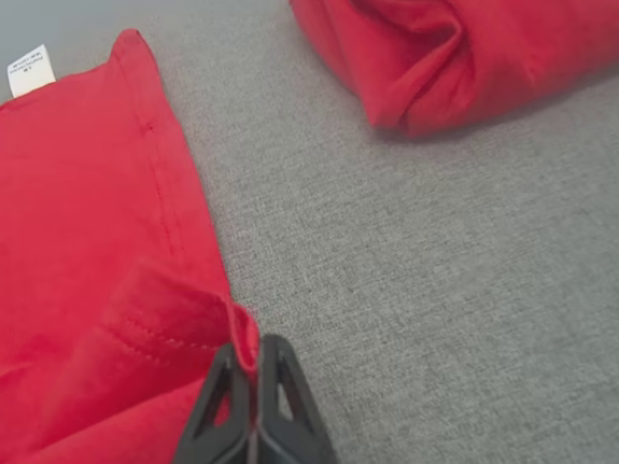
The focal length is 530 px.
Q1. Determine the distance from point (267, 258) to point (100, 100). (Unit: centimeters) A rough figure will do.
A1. 15

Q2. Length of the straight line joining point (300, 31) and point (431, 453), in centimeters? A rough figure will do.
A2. 22

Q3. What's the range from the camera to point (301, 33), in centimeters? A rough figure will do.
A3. 28

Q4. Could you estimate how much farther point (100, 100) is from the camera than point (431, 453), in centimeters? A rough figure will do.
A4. 14

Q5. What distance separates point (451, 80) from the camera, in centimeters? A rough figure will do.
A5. 19

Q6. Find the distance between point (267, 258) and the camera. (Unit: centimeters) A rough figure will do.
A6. 18

